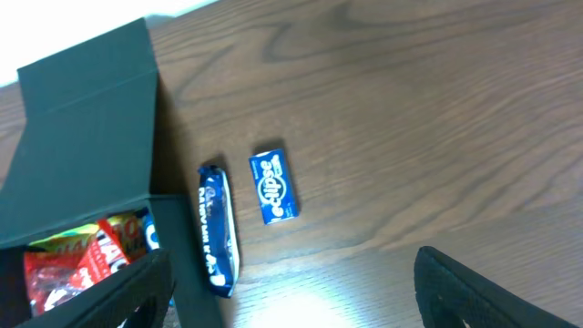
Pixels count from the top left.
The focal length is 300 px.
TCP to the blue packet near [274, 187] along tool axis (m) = 0.213
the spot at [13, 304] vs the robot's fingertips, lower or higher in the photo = lower
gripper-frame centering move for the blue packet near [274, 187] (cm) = 1.7 to the left; 8.8 down
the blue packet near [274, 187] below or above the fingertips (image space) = above
